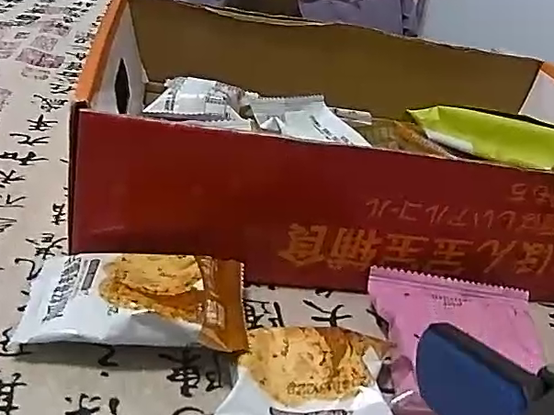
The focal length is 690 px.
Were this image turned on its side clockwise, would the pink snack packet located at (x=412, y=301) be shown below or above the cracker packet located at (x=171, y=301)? below
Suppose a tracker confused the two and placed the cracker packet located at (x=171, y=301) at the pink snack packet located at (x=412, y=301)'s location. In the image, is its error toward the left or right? right
